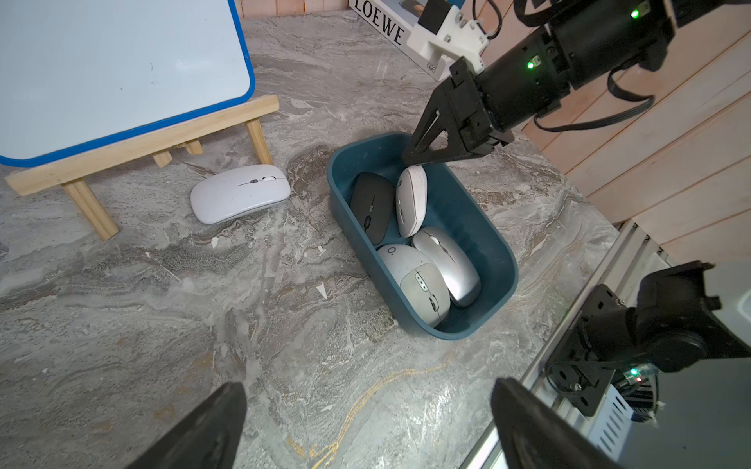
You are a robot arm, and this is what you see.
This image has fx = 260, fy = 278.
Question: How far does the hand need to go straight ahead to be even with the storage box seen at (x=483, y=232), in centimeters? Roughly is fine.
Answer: The storage box seen at (x=483, y=232): 25 cm.

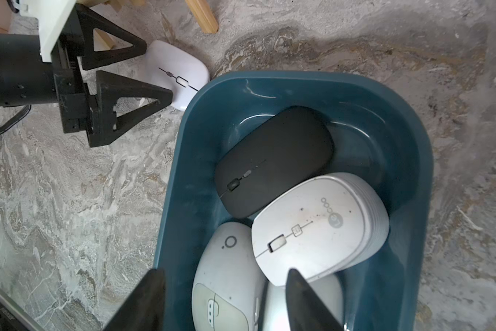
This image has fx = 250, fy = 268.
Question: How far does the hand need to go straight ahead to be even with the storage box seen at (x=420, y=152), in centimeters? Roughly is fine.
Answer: The storage box seen at (x=420, y=152): 5 cm.

